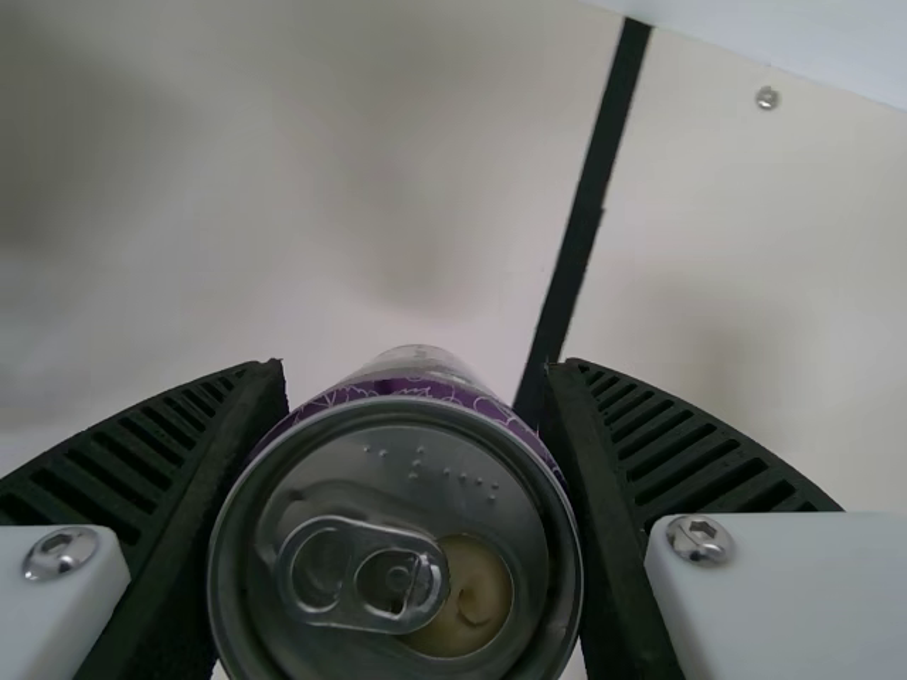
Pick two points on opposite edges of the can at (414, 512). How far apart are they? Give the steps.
Actual span ~ 5.0 cm
Edge pixels: (220, 512), (571, 512)
Span in the image = 571 - 220 = 351 px
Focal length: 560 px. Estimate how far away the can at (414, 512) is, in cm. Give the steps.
Depth = focal length * actual span / span in the image = 560 * 5.0 / 351 = 8.0 cm
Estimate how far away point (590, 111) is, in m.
0.329
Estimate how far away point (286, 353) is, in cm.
32.1
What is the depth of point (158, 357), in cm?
31.7
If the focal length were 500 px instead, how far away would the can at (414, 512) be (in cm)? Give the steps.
Depth = focal length * actual span / span in the image = 500 * 5.0 / 351 = 7.1 cm
